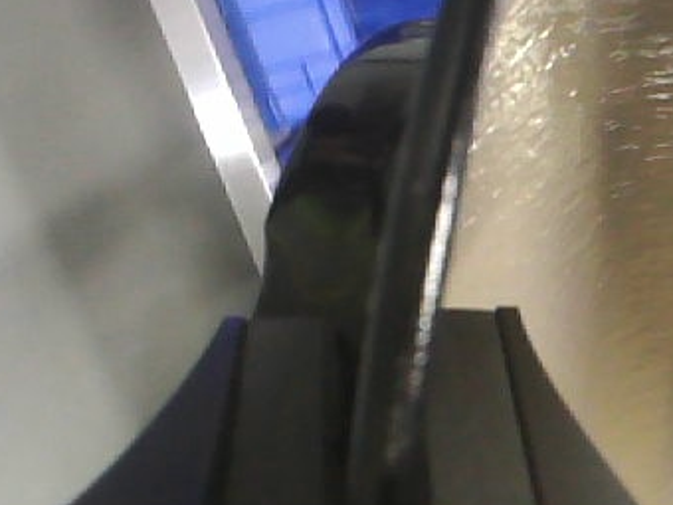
- point (571, 307) depth estimate (millimeters): 217
- spatial distance point (571, 307) to point (74, 197) (millimeters): 1192
- camera range to point (74, 197) (millimeters): 1334
- depth at point (179, 494) (millimeters): 84
- point (319, 351) vs point (291, 157) closest: point (319, 351)
- point (388, 40) camera distance (millimeters): 172
